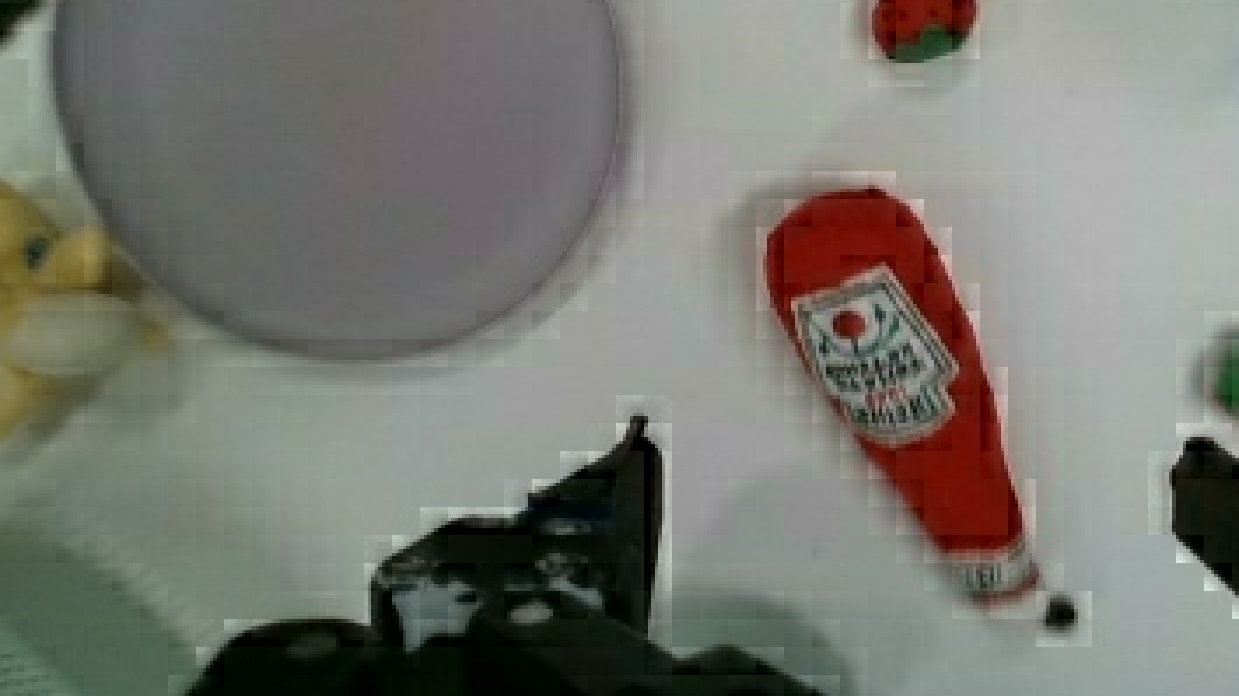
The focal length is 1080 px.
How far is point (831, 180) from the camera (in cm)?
46.8
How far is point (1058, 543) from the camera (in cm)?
47.2
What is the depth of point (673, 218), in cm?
46.6
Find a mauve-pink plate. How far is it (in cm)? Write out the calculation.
Position in the image: (330, 89)
Opposite edges: (57, 111), (624, 111)
Size in the image = 624 - 57 = 567 px
Actual size ≈ 22.1 cm
Depth = focal length × actual size / size in the image = 1080 × 22.1 / 567 = 42.1 cm
